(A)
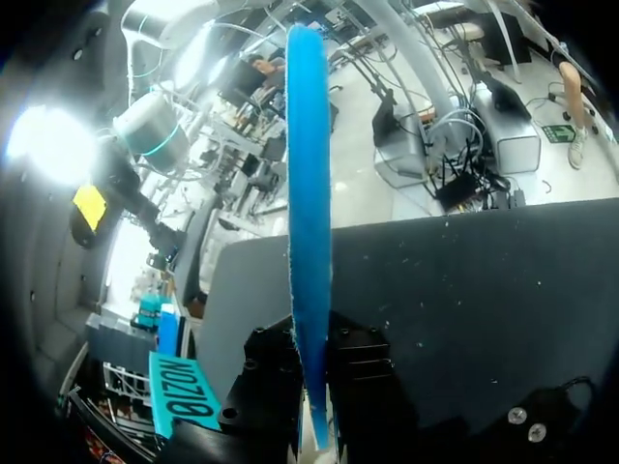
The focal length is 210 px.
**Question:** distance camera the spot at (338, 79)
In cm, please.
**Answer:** 248.4 centimetres

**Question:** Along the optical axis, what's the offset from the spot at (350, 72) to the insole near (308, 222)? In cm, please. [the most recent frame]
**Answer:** -223.5 centimetres

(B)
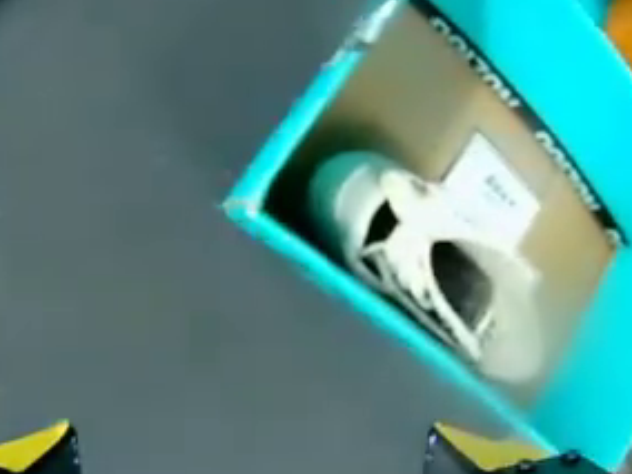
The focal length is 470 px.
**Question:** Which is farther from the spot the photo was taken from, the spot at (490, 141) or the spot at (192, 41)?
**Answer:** The spot at (490, 141)

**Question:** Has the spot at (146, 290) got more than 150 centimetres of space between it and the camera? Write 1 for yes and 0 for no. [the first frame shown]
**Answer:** 1

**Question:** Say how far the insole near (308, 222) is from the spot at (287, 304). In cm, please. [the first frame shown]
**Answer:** 23.6 centimetres

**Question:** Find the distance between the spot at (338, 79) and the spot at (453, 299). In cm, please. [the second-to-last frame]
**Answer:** 347.1 centimetres

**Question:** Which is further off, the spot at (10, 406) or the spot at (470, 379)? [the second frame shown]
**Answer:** The spot at (10, 406)

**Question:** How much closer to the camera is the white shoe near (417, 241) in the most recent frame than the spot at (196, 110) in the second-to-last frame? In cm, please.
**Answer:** 93.5 centimetres

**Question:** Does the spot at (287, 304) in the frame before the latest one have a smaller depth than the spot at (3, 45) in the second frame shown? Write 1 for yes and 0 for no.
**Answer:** 1

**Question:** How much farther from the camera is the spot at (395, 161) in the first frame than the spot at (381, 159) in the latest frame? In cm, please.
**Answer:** 41.7 centimetres

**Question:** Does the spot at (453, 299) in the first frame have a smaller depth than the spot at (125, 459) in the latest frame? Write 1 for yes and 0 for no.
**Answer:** 1

